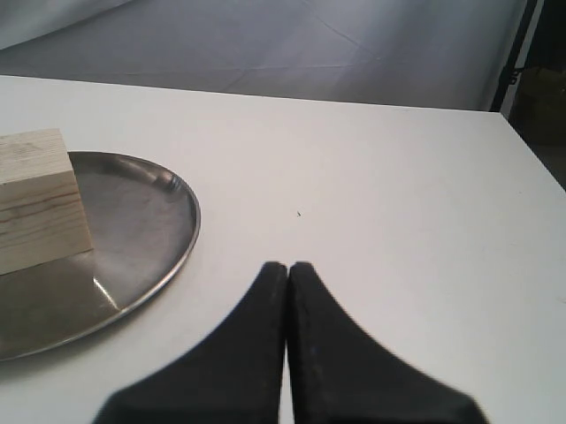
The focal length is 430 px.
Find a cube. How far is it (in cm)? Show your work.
Position in the image: (35, 199)
Endpoints: (25, 133), (46, 262)
Size in pixels = sqrt((46 - 25)^2 + (262 - 133)^2) = 131 px
Real size: about 10.8 cm
Distance = focal length * real size / size in pixels = 430 * 10.8 / 131 = 35.5 cm
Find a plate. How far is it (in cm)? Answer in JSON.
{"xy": [150, 221], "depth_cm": 40.7}
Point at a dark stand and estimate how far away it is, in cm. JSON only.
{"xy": [517, 52], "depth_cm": 105.1}
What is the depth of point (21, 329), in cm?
30.4
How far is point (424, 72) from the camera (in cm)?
110.7
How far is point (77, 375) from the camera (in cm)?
28.2
